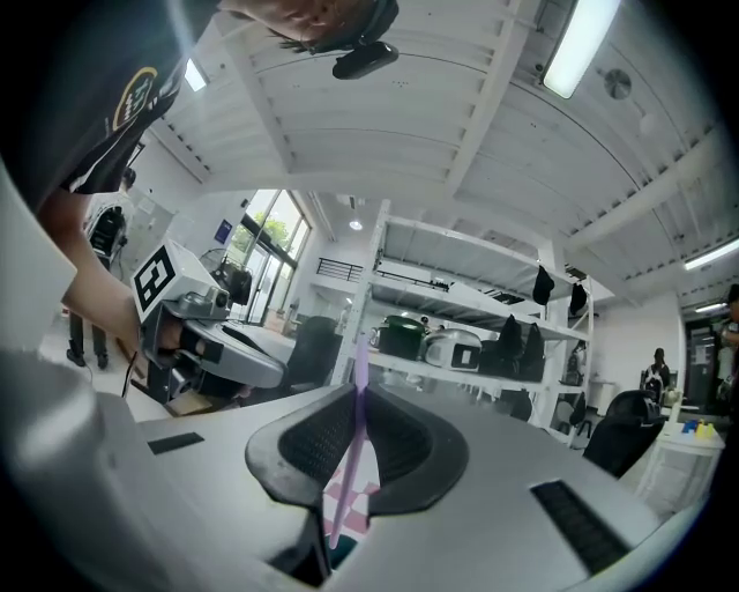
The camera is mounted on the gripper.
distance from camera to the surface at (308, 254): 6007 mm
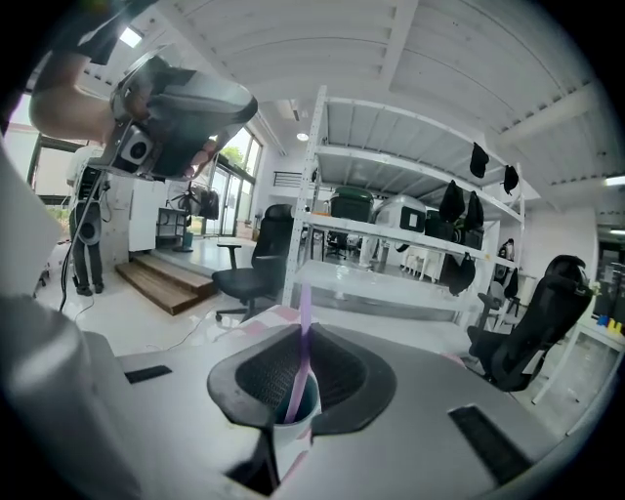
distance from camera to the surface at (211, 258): 2226 mm
